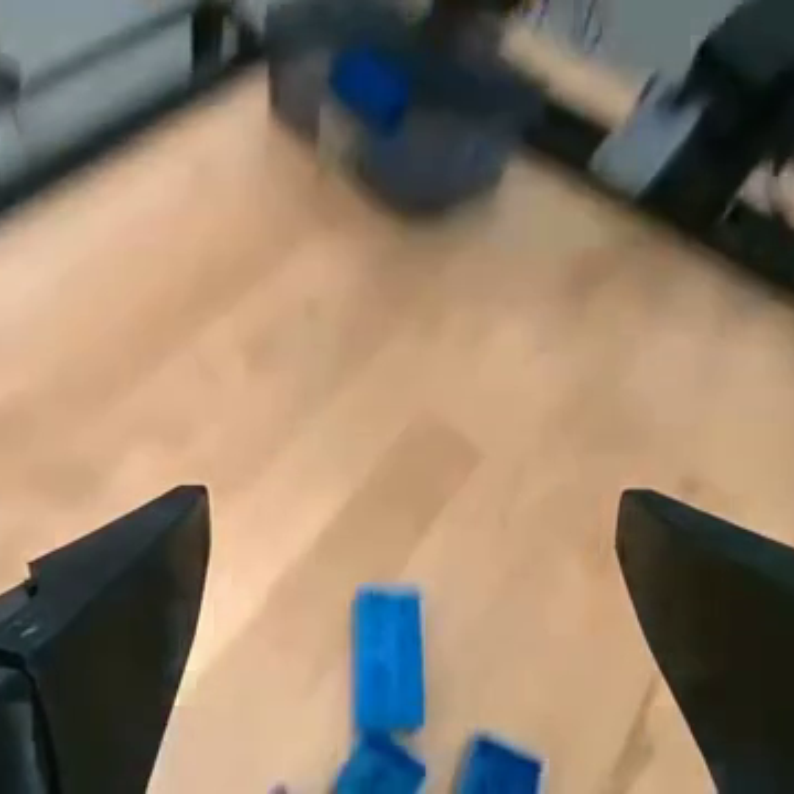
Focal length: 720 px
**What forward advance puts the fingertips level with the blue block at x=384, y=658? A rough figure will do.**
About 7 inches.

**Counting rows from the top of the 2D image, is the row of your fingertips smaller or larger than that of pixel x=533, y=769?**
Smaller.

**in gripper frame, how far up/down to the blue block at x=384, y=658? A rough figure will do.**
Down 7 inches.

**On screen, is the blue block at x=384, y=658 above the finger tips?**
No.

